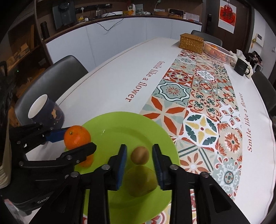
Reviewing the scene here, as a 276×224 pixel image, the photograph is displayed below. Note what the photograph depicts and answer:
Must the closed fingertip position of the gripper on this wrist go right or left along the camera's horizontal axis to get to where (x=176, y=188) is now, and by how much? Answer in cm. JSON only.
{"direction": "right", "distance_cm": 2.3}

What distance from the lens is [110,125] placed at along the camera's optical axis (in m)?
0.211

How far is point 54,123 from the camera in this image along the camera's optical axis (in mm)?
199

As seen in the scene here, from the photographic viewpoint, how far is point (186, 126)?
0.217 m

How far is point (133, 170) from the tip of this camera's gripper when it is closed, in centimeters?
3.4

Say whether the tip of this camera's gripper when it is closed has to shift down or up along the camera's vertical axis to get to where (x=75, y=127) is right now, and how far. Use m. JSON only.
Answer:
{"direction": "up", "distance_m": 0.025}

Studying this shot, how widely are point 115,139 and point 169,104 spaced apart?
155 millimetres

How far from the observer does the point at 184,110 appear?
244 millimetres

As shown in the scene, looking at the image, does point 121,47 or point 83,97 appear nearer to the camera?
point 83,97

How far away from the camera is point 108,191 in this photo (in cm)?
14.5

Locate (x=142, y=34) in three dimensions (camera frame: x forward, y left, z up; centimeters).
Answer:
(127.2, -4.9, 132.6)

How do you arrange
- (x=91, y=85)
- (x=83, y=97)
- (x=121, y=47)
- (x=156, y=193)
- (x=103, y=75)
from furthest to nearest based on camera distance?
(x=121, y=47), (x=103, y=75), (x=91, y=85), (x=83, y=97), (x=156, y=193)

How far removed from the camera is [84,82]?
0.340 m

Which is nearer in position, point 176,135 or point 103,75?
point 176,135

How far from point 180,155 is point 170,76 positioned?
0.261 m

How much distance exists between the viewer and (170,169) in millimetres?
74

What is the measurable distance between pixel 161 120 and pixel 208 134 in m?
0.115

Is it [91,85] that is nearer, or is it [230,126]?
[230,126]

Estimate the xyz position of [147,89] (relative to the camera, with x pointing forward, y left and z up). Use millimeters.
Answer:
(294, -23, 85)

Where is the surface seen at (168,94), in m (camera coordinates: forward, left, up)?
(0.279, -0.079, 0.068)

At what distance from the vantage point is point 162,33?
4.147ft

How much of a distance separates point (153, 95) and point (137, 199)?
24.1 centimetres

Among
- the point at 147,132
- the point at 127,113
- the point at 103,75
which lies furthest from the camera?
the point at 103,75

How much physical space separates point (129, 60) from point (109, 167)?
45.4 centimetres

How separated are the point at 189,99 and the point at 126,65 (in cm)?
27.8

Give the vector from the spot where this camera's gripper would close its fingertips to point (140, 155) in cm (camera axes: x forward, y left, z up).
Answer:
(2.4, 0.0, -1.8)

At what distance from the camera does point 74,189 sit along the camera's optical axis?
4.9 cm
